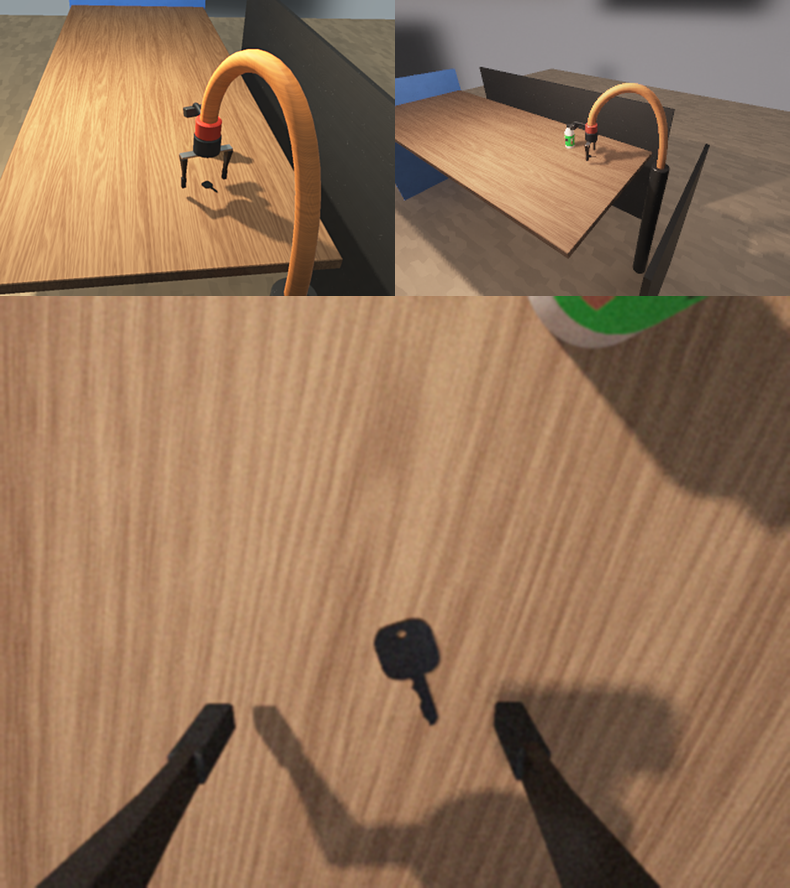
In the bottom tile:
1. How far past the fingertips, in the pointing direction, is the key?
2.2 cm.
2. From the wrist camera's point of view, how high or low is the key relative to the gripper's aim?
Up: 1.3 cm.
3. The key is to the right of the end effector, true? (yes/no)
Yes.
